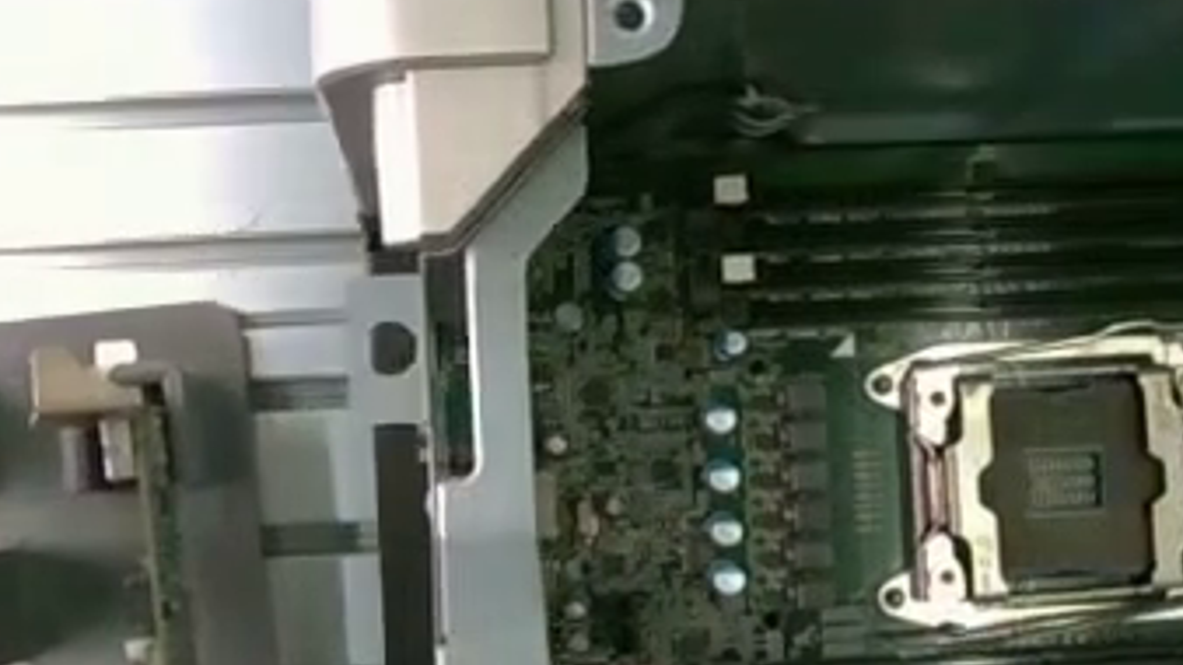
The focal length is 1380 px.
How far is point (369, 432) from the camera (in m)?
0.378
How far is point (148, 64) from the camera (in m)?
0.379
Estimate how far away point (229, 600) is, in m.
0.370
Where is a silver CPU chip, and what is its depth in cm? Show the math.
Position in the image: (1069, 449)
Edge pixels: (1052, 342), (1070, 614)
Apparent span = √((1070 - 1052)² + (614 - 342)²) = 273 px
Actual span ≈ 7.2 cm
Depth = focal length × actual span / apparent span = 1380 × 7.2 / 273 = 36.4 cm
